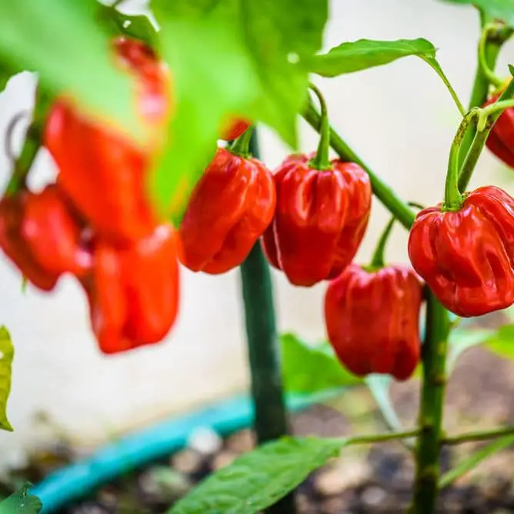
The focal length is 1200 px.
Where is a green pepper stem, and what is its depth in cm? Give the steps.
Location: (323, 135)
Edges: (318, 88), (322, 169)
Size in the image = sqrt((322 - 318)**2 + (169 - 88)**2) = 81 px
Real size ~ 2.8 cm
Depth = focal length * real size / size in the image = 1200 * 2.8 / 81 = 41.5 cm
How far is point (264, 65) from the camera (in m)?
0.294
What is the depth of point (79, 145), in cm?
28.2
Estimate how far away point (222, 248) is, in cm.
38.9
